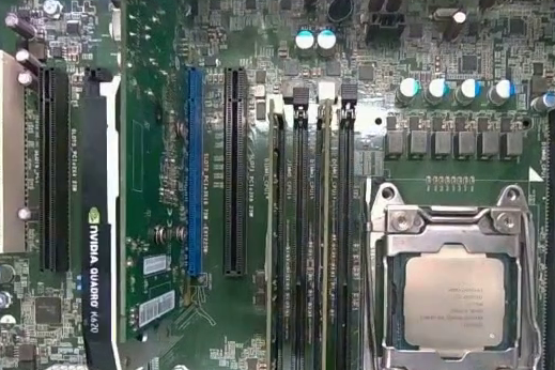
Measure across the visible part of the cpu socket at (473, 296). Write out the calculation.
Actual span ~ 7.6 cm
Edges: (364, 295), (535, 298)
Span in pixels = sqrt((535 - 364)**2 + (298 - 295)**2) = 171 px
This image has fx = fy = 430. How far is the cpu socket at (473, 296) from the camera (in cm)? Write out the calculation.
Depth = focal length * actual span / span in pixels = 430 * 7.6 / 171 = 19.1 cm
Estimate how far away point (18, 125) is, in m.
0.185
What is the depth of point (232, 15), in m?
0.189
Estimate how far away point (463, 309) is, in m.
0.183
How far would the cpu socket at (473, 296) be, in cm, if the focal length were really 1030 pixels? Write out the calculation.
Depth = focal length * actual span / span in pixels = 1030 * 7.6 / 171 = 45.8 cm
